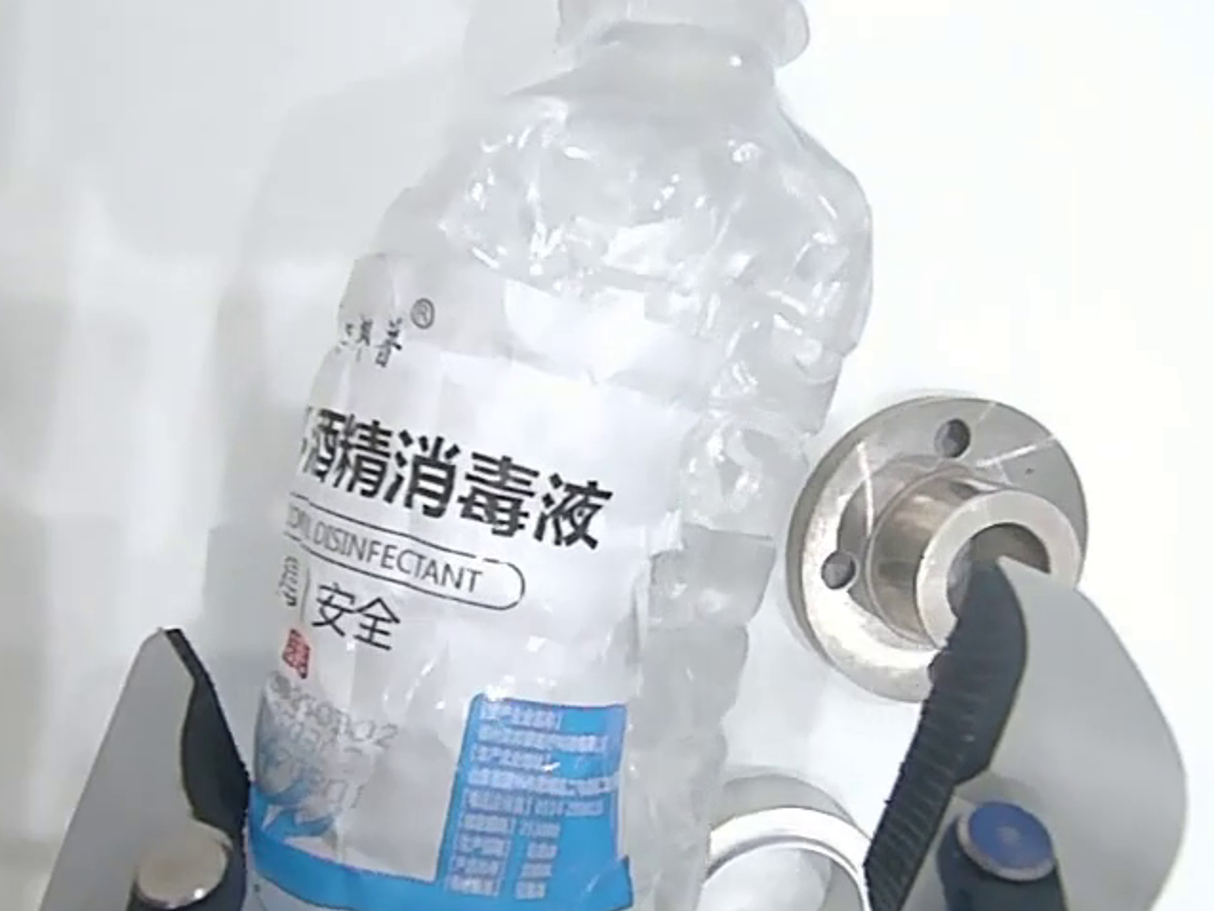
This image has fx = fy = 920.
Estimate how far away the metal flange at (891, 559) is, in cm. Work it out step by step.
Actual span ≈ 5.9 cm
Edge pixels: (800, 628), (1053, 438)
Span in pixels = sqrt((1053 - 800)^2 + (628 - 438)^2) = 316 px
Distance = focal length * actual span / span in pixels = 920 * 5.9 / 316 = 17.2 cm
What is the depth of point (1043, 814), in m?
0.08
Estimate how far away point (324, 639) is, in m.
0.11
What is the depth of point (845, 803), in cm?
18.9
